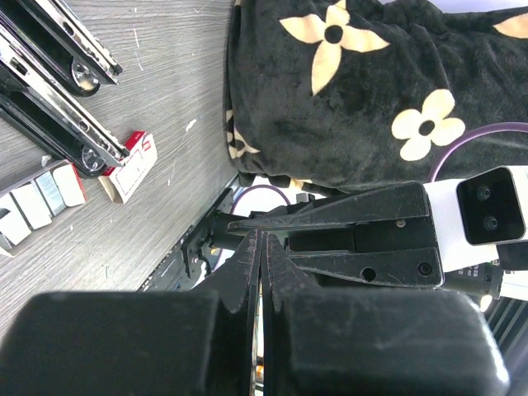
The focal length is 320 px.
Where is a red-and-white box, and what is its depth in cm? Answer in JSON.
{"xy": [120, 181], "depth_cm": 30.0}
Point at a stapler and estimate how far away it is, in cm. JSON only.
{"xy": [37, 105], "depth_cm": 20.0}
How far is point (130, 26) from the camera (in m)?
0.303
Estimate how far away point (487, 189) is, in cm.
19.0
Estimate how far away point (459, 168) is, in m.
0.526
